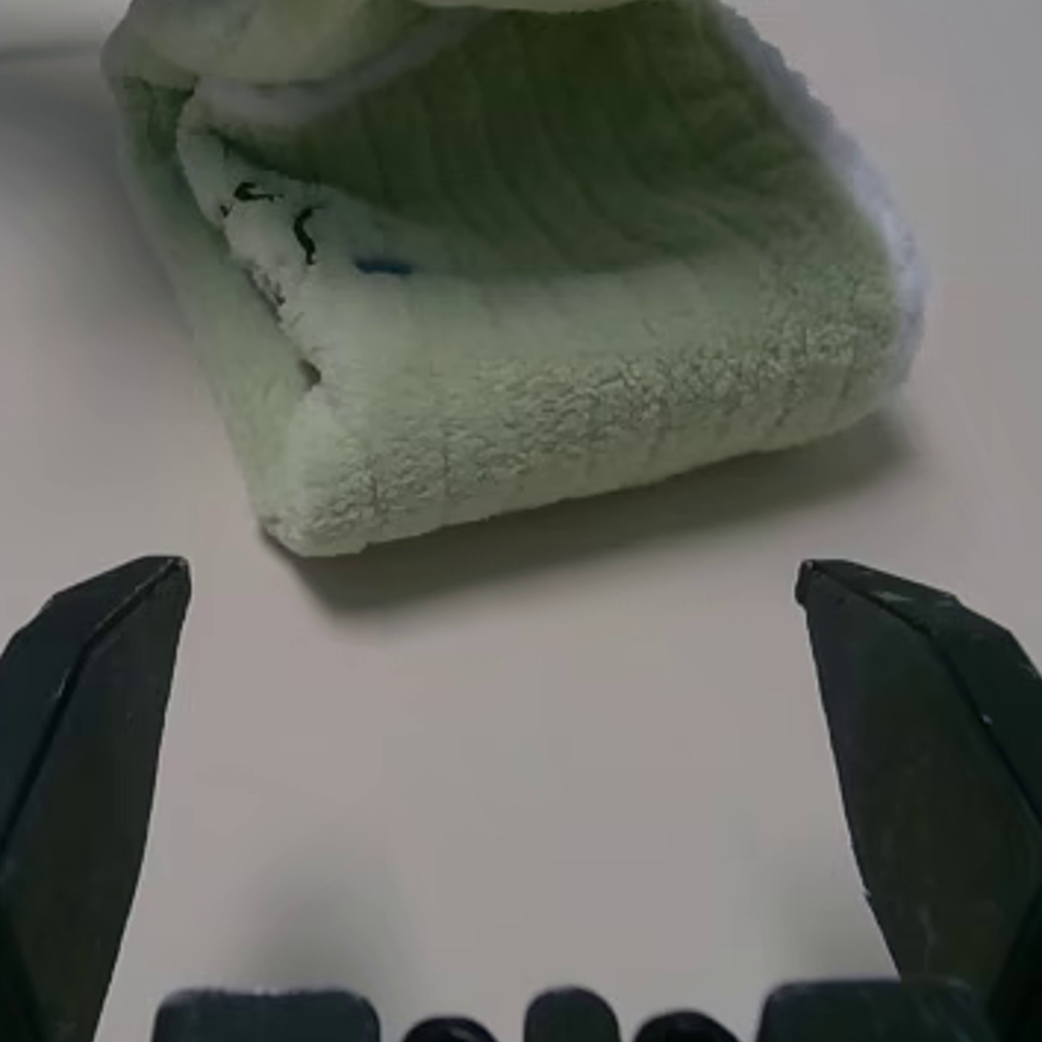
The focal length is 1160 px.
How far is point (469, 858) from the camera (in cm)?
16.9
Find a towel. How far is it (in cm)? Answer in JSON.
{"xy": [560, 325], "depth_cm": 19.7}
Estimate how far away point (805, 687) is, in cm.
19.4
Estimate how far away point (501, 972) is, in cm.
15.7
